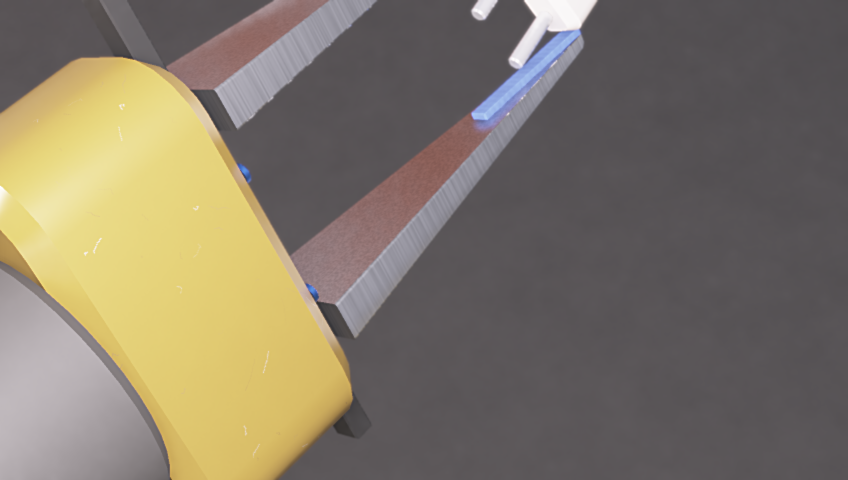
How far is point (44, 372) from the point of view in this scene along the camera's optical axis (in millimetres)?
301

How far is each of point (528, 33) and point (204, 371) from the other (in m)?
0.147

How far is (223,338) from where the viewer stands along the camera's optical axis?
0.335 metres

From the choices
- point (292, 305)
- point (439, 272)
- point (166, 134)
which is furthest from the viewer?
point (439, 272)

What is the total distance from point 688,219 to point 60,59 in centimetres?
80.7

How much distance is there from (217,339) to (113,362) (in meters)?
0.030

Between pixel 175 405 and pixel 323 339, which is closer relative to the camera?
pixel 175 405

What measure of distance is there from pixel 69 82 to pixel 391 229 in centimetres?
9.1

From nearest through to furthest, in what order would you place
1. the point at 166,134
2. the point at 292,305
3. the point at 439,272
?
1. the point at 166,134
2. the point at 292,305
3. the point at 439,272

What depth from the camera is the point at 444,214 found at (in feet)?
1.288

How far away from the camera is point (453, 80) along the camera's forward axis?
186.9 centimetres

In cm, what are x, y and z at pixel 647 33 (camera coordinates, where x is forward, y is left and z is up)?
(189.8, -27.6, 25.5)

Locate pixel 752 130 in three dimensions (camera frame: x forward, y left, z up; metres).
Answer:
(1.792, -0.383, 0.128)

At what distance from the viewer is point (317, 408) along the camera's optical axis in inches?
13.93

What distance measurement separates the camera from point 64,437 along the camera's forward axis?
300 mm

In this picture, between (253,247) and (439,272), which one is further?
(439,272)

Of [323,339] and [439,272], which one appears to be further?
[439,272]

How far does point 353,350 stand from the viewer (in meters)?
1.637

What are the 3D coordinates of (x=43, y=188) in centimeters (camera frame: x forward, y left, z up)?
(30.7, 7.6, 1.0)

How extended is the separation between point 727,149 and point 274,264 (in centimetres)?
148.9

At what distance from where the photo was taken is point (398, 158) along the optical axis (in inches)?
70.77

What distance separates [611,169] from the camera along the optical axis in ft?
5.802

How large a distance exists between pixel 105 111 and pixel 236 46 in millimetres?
51
